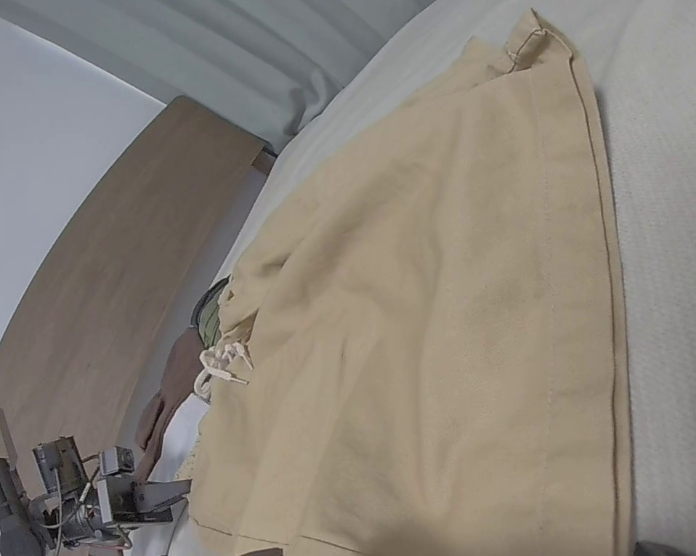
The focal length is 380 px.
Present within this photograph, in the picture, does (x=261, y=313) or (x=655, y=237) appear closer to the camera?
(x=655, y=237)

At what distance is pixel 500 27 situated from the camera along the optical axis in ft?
1.130

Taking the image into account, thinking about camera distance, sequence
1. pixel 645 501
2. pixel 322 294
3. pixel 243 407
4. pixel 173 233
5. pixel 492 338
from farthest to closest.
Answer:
pixel 173 233
pixel 243 407
pixel 322 294
pixel 492 338
pixel 645 501

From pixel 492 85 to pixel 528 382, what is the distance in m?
0.138

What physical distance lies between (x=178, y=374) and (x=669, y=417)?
0.650 metres

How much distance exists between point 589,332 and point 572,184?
5.9 cm

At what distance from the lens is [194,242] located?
1239mm

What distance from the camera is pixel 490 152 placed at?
15.1 centimetres

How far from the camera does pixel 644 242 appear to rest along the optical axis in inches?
3.73

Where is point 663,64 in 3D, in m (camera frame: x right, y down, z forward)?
(0.126, -0.104, 0.121)

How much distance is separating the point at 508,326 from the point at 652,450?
0.062 metres

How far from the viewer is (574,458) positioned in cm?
8.0

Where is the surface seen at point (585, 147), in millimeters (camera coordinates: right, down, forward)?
(86, -54, 125)

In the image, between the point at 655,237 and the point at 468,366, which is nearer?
the point at 655,237

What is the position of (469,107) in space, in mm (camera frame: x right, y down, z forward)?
(52, -82, 168)

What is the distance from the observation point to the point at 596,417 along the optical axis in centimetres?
8.1

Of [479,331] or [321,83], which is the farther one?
[321,83]

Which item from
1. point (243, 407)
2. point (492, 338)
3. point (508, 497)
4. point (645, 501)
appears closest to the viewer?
point (645, 501)

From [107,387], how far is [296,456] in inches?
38.24

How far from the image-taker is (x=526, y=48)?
15.1cm

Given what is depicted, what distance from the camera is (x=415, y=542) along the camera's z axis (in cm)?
10.5

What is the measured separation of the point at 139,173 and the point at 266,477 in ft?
4.249

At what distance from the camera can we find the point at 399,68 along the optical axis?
63.7 centimetres
